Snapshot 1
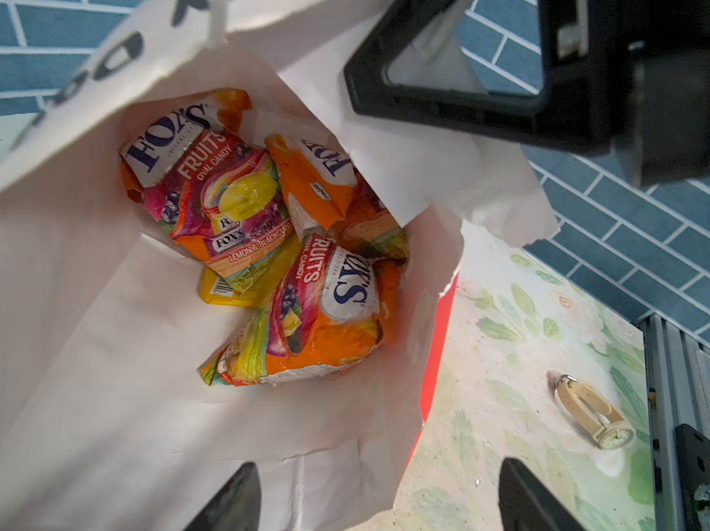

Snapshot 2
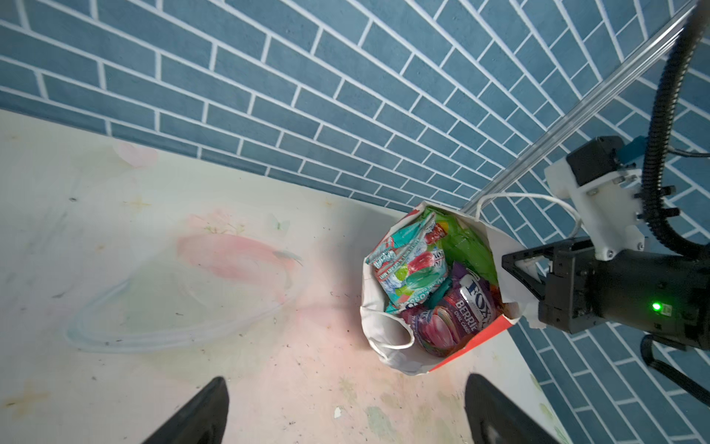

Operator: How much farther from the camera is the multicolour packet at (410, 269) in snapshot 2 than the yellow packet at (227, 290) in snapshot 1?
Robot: 0.051 meters.
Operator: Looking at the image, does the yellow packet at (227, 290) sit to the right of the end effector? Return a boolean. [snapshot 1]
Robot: False
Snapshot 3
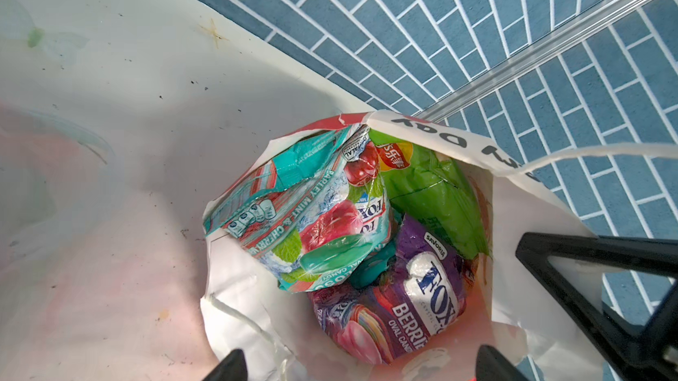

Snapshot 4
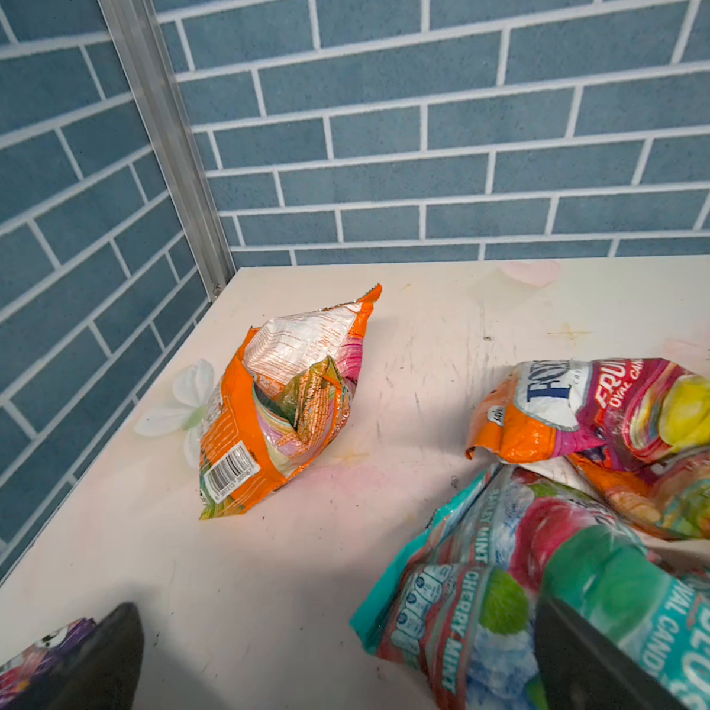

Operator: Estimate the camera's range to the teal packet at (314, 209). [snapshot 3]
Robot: Approx. 0.163 meters.
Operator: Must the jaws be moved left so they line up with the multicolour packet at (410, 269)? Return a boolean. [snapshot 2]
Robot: False
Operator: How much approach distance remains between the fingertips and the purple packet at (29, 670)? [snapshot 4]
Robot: Approx. 0.028 meters.
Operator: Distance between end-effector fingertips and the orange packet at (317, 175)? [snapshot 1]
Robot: Approx. 0.191 meters.
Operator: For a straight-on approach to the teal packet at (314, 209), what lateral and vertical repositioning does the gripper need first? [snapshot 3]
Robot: 0.026 meters left, 0.010 meters up.
